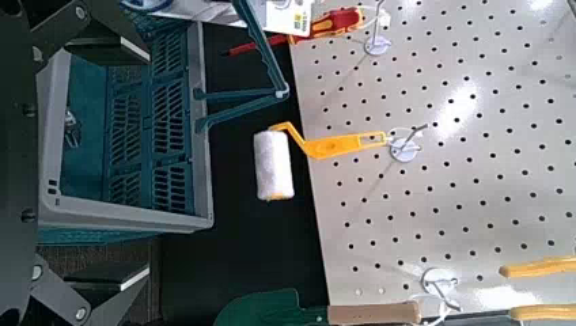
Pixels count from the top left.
1. Depth estimate for pixel <328, 102>, please. Answer in cm.
45.3
2. Depth estimate for pixel <544, 170>, please. Answer in cm.
36.5
3. Depth estimate for pixel <404, 117>, please. Answer in cm.
42.1
4. Depth estimate for pixel <510, 241>, please. Answer in cm.
35.5
